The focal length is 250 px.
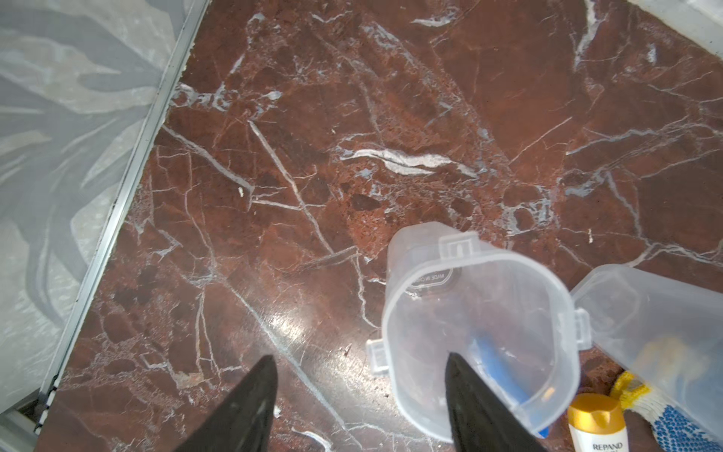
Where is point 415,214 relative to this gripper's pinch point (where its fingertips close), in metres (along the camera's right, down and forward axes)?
(0.052, -0.060, 0.142)

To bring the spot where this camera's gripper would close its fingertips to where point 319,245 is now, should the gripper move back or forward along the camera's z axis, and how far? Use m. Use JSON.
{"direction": "forward", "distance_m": 0.153}

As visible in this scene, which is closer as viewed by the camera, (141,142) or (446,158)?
(446,158)

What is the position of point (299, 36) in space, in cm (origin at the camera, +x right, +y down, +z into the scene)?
(-5.4, -15.8, 22.7)

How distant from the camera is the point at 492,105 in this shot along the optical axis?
0.22 m

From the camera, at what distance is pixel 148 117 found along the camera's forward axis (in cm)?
25.9

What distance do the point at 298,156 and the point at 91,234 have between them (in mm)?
261

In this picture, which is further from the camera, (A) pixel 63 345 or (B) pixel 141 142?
(A) pixel 63 345

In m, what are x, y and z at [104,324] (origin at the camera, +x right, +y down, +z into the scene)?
(-0.285, 0.104, 0.282)

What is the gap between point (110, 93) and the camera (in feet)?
0.84

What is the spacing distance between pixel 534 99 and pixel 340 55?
17.2 cm

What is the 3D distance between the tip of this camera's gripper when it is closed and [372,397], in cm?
20.5

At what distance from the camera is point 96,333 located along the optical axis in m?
0.28

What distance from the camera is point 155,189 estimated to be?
257 mm

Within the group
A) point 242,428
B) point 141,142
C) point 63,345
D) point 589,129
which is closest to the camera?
point 242,428

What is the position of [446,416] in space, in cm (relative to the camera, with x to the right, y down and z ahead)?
(4.1, 8.4, 11.9)

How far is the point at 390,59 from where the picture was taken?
223 mm

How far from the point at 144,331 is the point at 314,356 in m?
0.19

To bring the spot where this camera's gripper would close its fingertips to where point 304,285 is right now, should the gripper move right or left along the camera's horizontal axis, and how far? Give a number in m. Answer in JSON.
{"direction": "left", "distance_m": 0.055}

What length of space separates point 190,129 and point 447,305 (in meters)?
0.30

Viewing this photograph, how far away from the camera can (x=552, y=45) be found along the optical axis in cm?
21.0

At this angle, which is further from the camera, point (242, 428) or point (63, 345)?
point (63, 345)

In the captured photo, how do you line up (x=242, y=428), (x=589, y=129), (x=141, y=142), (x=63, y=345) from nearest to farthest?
(x=242, y=428), (x=589, y=129), (x=141, y=142), (x=63, y=345)

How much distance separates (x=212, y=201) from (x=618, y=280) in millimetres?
361

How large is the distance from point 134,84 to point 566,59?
1.370ft

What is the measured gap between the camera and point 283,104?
9.26 inches

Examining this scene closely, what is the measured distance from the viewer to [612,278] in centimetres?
20.3
